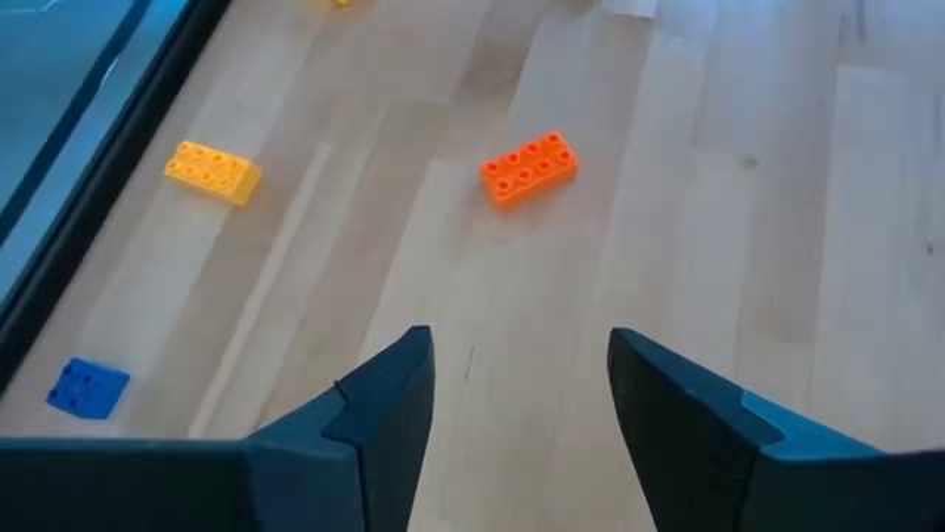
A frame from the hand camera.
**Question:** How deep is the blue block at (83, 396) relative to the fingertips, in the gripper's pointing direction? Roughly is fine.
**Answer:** The blue block at (83, 396) is 17 cm ahead.

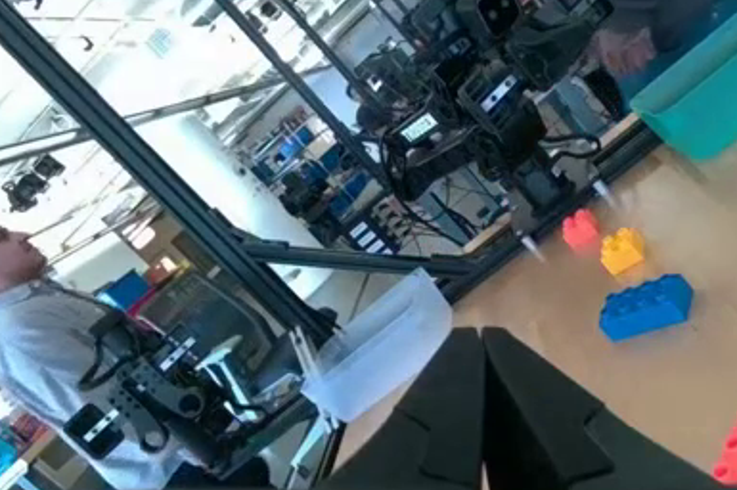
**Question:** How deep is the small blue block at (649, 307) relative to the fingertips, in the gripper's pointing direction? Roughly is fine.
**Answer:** The small blue block at (649, 307) is 30 cm ahead.

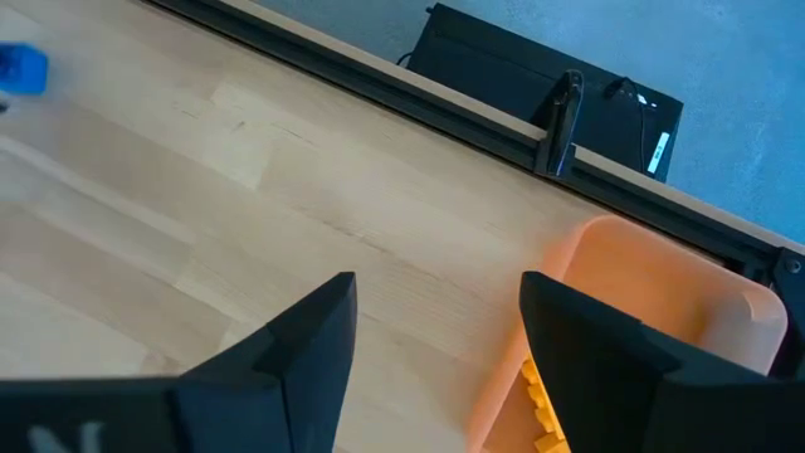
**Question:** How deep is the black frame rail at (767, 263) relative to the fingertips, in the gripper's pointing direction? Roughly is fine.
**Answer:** The black frame rail at (767, 263) is 16 cm ahead.

